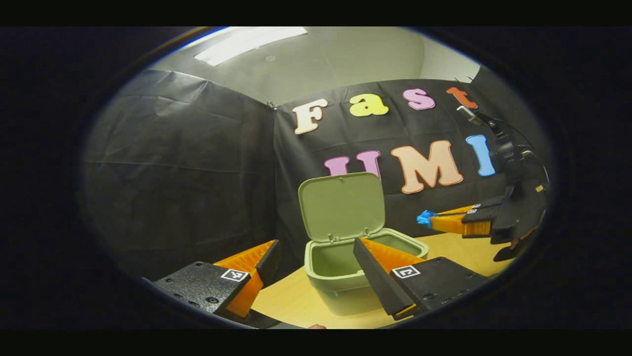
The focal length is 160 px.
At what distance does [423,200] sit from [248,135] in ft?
3.59

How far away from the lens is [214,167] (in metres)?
0.61

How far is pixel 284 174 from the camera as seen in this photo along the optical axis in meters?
0.95

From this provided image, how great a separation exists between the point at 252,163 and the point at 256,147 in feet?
0.47

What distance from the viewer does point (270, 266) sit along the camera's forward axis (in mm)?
108

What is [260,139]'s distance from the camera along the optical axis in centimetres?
96.1

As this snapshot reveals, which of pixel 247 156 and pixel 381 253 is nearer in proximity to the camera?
pixel 381 253

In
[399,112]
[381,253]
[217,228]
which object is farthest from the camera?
[399,112]

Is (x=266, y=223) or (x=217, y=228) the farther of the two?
(x=266, y=223)

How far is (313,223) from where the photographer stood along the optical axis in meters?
0.35

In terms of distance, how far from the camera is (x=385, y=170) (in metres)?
0.73

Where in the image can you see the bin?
[345,277]

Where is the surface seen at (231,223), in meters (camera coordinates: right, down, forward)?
(-0.387, 0.230, 0.616)

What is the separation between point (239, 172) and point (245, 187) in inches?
3.77

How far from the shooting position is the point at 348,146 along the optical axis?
83.4cm

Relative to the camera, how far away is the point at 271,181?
93.5cm

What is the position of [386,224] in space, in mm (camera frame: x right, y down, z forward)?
(389, 279, 768)

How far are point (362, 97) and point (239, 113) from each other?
2.702 ft
